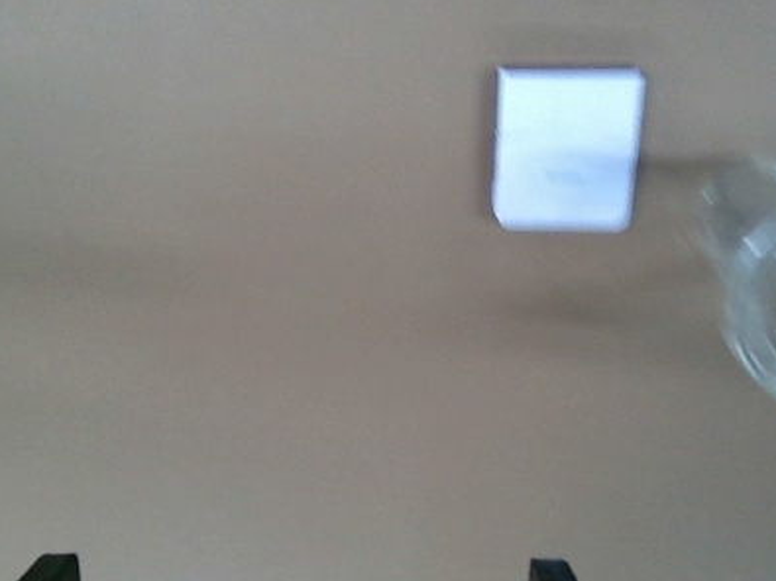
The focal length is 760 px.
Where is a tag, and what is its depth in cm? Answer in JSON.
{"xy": [568, 122], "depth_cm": 41.4}
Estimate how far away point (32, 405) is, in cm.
54.2
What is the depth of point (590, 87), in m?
0.406
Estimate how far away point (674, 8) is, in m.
0.394
